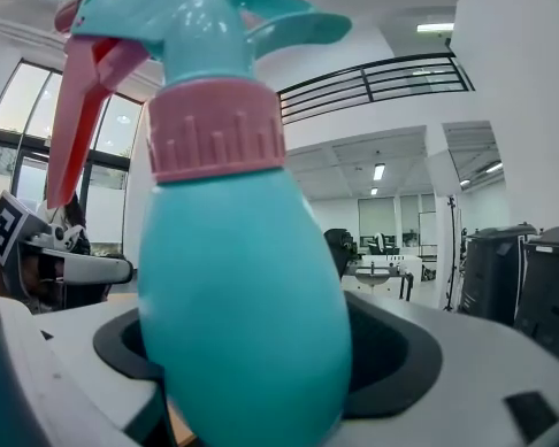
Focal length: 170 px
**Question:** Report the depth value at the spot at x=160, y=83. [feet]
**Answer:** 9.0

**Question:** Please tell me the depth of the spot at x=132, y=166 as seen from the camera. [feet]
**Answer:** 9.5

**Question:** From this vantage point, how far off is the spot at x=412, y=164 in feet?
**Answer:** 10.5

**Question:** quick q: the spot at x=124, y=108 farther from cam than the spot at x=385, y=84? (yes/no)
**Answer:** yes

**Question:** Find the distance between the spot at x=303, y=152 and the camera. [feet]
**Answer:** 8.0

**Question:** What's the as-the-crow-flies distance from the spot at x=412, y=164 to the spot at x=135, y=112 in feet?
**Answer:** 21.6

**Question:** how far is it the spot at x=303, y=152 to the spot at x=385, y=84
[feet]
**Answer:** 5.3

**Question:** What's the camera's distance to the spot at x=135, y=112 in feet?
**Answer:** 9.3

